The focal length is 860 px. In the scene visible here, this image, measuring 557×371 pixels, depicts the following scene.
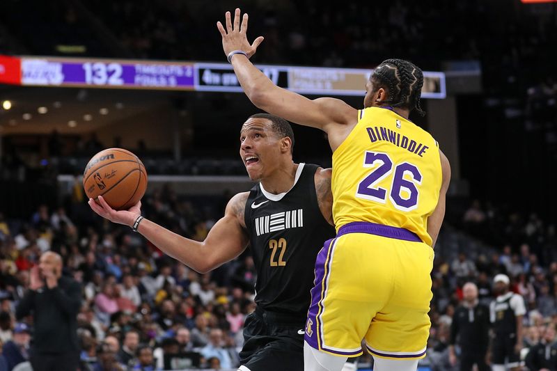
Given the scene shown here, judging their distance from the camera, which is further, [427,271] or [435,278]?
[435,278]

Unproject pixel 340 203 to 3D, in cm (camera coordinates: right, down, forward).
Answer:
(28, 8, 399)

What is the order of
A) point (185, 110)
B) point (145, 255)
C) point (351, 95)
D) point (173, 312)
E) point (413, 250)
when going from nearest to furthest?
point (413, 250) → point (173, 312) → point (145, 255) → point (351, 95) → point (185, 110)

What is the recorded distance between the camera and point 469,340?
1212 cm

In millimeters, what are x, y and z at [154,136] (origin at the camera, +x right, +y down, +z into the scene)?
(-3914, -1557, 27234)

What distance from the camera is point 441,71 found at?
75.8ft

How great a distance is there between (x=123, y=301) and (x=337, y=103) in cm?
1056

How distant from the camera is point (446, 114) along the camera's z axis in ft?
87.0

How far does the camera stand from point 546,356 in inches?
481

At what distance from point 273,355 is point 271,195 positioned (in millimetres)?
859

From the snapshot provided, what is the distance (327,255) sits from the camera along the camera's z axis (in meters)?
3.88

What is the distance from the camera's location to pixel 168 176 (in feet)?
75.9

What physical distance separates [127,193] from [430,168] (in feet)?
5.25

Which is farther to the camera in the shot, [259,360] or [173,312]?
[173,312]

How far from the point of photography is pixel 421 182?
13.1 ft

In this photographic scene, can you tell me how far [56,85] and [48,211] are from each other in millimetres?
2980

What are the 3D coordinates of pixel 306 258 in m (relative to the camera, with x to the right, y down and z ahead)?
(0.15, 0.38, 4.52)

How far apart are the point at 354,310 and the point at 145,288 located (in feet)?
38.4

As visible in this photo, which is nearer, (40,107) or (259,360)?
(259,360)

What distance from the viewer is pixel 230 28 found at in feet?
14.2

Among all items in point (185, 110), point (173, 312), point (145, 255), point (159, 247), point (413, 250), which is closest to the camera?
point (413, 250)

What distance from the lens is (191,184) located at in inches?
923

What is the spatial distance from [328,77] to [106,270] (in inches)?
277
